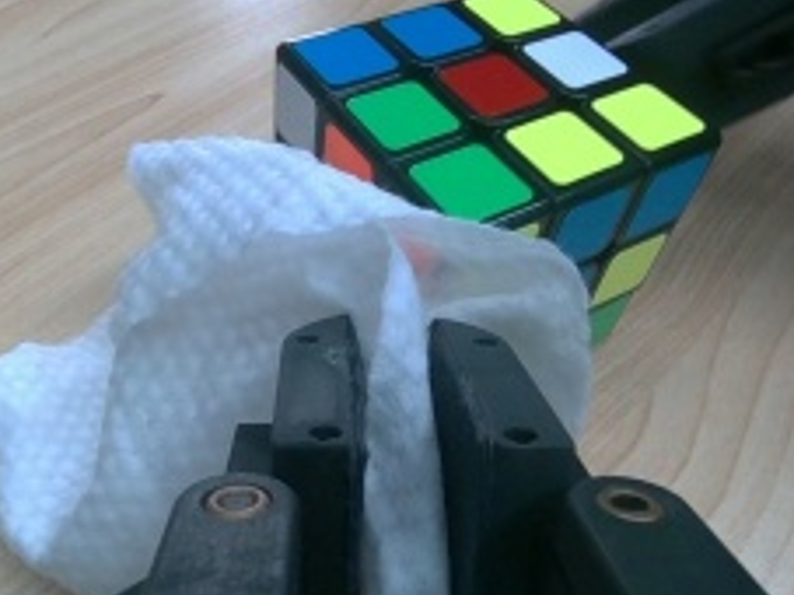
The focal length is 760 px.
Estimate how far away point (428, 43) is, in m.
0.135
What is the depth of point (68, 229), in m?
0.182
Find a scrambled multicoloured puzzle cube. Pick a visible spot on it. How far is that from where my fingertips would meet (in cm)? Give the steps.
Where the fingertips would meet: pixel (383, 411), depth ~ 11.4 cm
Scrambled multicoloured puzzle cube: pixel (459, 99), depth ~ 12.5 cm
Ahead = object depth - fingertip depth = 12.5 - 11.4 = 1.1 cm
Right of the fingertips ~ 1.4 cm
Down from the fingertips ~ -5.1 cm
Distance = sqrt(ahead**2 + right**2 + down**2) = sqrt(1.1**2 + 1.4**2 + (-5.1)**2) = 5.4 cm
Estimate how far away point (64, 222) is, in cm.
18.4
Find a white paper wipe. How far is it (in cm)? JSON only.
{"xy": [393, 257], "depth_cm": 8.8}
